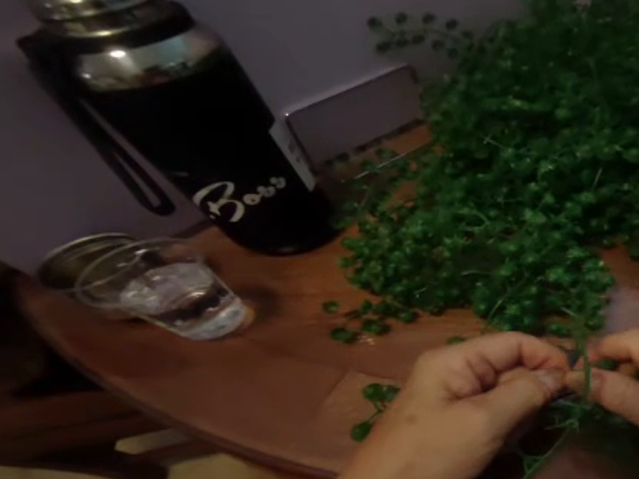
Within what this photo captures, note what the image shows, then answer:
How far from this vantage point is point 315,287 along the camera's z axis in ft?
1.345

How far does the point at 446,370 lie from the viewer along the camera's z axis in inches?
7.35

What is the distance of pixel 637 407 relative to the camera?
0.517 feet

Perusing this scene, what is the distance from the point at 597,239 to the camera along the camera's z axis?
323mm

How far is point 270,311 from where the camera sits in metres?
0.395

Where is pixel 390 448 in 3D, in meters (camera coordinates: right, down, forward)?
(0.022, 0.101, 0.170)

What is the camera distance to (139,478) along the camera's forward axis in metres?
1.195

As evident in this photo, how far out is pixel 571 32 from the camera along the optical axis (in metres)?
0.380

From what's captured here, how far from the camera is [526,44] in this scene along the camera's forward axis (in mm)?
391

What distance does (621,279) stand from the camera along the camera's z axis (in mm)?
307

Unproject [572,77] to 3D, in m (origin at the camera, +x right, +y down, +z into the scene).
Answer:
(0.171, -0.156, 0.328)

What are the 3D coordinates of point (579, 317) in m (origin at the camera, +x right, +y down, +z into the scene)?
(0.147, 0.059, 0.254)
